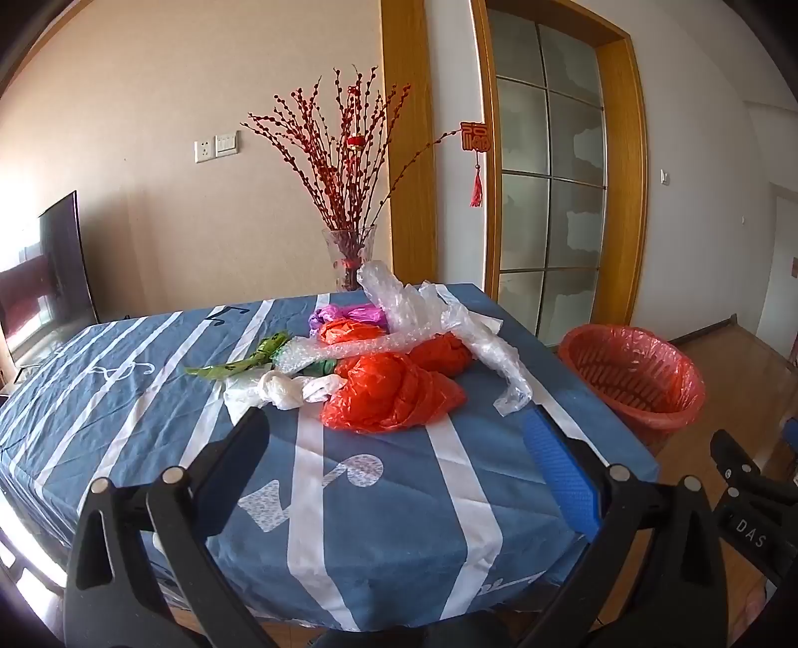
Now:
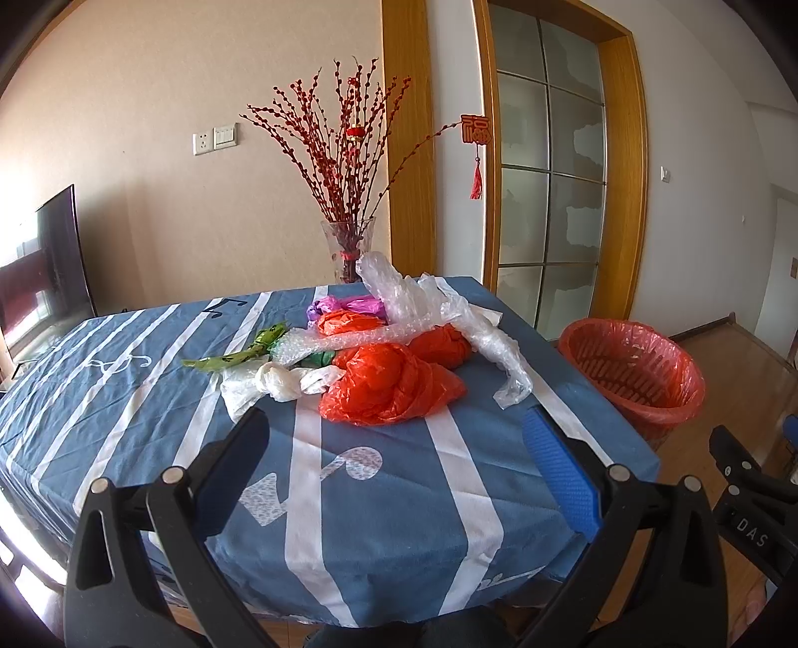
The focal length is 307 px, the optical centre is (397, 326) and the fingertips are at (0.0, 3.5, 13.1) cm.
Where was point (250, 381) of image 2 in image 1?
[252, 389]
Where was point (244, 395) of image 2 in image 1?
[247, 403]
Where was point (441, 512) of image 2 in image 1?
[440, 518]
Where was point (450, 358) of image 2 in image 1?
[450, 366]
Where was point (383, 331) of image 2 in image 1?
[384, 340]
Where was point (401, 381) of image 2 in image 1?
[401, 390]
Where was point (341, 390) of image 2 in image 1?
[342, 398]
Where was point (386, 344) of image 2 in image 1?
[386, 353]
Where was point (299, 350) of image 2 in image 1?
[301, 359]
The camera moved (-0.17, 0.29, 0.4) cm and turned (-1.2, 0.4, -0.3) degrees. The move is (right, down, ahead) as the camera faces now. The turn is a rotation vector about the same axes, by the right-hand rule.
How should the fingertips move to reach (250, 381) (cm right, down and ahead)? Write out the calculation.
Same point in image 1: (252, 389)
Lens distortion: small
Corrected for the turn = (252, 389) rotated by (1.2, -0.4, 0.3) degrees = (250, 382)
Shift in y = 382 - 381 = 1 px, too small to triangulate
Depth by eye ≈ 30.9 cm
Right of the camera ≈ -16.3 cm
Down from the camera ≈ 6.1 cm
From the fingertips = (right, down, depth) - fingertips = (-16.3, 6.1, 30.9) - (0.0, 3.5, 13.1) = (-16.3, 2.6, 17.8) cm
Between the fingers? no
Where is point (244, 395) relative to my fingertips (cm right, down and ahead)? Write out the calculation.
Same point in image 1: (247, 403)
Lens distortion: too large to triangulate
Depth by eye ≈ 29.5 cm
Right of the camera ≈ -16.4 cm
Down from the camera ≈ 7.5 cm
From the fingertips = (right, down, depth) - fingertips = (-16.4, 7.5, 29.5) - (0.0, 3.5, 13.1) = (-16.4, 4.0, 16.4) cm
Between the fingers? no
